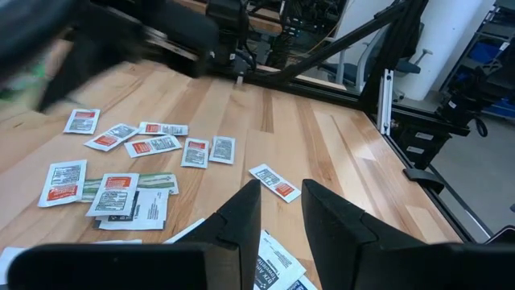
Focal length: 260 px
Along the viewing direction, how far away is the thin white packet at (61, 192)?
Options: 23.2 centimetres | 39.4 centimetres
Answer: 23.2 centimetres
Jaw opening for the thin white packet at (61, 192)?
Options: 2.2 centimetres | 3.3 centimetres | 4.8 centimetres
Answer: 3.3 centimetres
